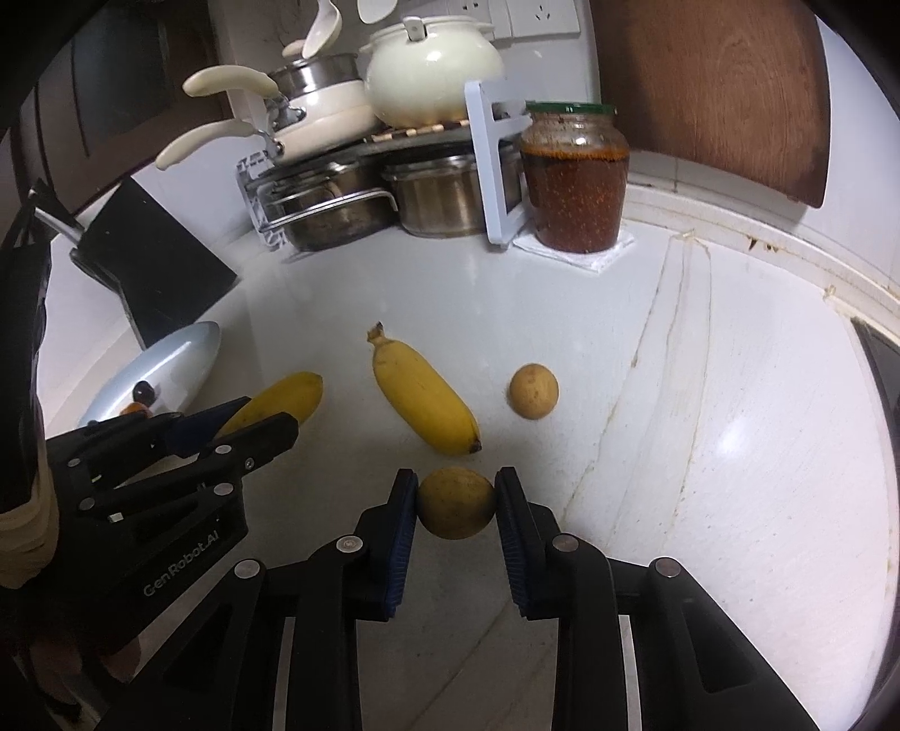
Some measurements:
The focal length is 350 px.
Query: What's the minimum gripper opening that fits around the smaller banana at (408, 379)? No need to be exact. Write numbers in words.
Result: Thirty millimetres
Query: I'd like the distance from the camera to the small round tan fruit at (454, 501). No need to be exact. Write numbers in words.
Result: One hundred five millimetres
